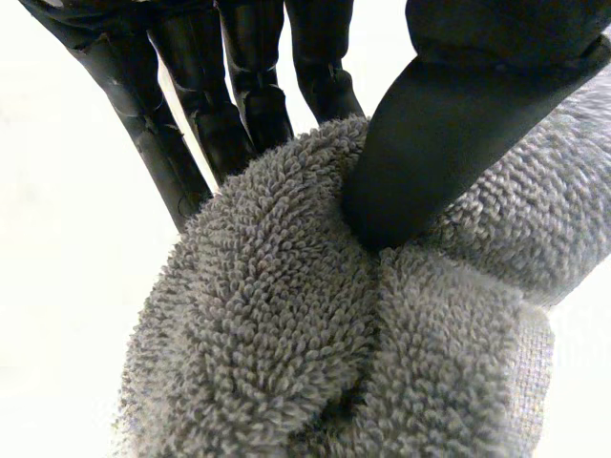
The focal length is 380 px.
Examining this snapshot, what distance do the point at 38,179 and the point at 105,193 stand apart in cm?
10.2

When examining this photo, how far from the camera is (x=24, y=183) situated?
618 millimetres

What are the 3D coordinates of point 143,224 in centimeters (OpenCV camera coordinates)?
(-31.3, -1.4, 71.9)

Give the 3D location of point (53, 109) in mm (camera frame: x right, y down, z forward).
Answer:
(-424, -207, 623)

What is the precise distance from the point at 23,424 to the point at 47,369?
11.7 centimetres

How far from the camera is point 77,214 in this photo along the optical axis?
66.3cm

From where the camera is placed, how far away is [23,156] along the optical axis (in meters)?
0.612

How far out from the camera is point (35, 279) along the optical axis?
64.8 centimetres

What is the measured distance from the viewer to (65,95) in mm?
628

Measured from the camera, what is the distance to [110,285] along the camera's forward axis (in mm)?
706

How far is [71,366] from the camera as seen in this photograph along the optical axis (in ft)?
1.974

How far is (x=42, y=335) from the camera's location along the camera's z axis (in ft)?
2.182

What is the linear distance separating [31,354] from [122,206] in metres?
0.306

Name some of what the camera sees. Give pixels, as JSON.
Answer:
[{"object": "towel", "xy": [315, 354]}]

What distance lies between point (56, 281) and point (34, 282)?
0.032 m
